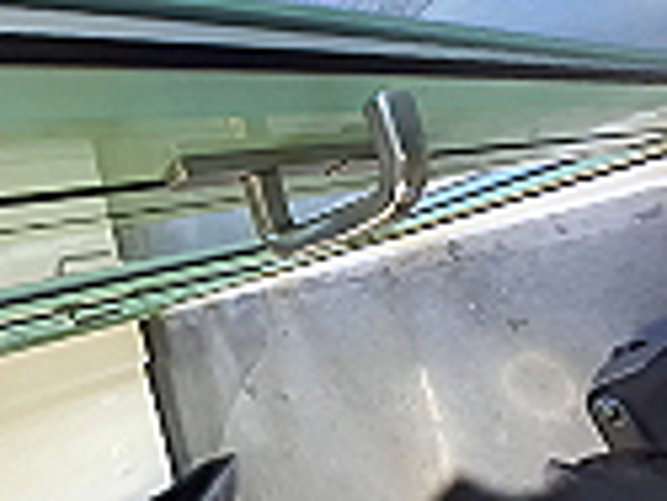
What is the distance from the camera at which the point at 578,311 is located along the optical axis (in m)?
1.242

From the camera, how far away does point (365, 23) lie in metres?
0.247

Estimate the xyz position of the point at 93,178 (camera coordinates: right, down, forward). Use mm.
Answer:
(-122, -37, 244)

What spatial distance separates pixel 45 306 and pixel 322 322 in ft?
4.305

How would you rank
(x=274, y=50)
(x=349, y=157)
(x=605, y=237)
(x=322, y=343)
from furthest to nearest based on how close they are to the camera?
1. (x=322, y=343)
2. (x=605, y=237)
3. (x=349, y=157)
4. (x=274, y=50)

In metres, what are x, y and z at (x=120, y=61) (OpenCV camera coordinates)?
(-0.075, -0.066, 0.167)

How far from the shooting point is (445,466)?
1.720 metres

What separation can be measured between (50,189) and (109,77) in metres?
0.099

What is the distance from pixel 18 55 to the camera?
0.149m

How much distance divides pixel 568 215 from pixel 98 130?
123.6 cm

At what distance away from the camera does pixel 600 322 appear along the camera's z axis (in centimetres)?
120.4

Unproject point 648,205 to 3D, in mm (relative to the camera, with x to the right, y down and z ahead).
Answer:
(696, -101, 1081)

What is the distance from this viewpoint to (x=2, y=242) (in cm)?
32.6

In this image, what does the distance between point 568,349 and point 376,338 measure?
771 millimetres

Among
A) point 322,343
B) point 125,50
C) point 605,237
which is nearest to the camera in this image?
point 125,50

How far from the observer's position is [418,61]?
27.1cm

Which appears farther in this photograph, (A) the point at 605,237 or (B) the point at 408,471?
(B) the point at 408,471

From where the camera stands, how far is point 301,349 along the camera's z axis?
2356 mm

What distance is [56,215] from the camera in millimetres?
276

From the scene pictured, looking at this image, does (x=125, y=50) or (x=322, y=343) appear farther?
(x=322, y=343)

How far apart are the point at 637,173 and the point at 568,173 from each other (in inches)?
5.76

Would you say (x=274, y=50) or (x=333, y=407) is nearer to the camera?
(x=274, y=50)

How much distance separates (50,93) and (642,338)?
1.207 m
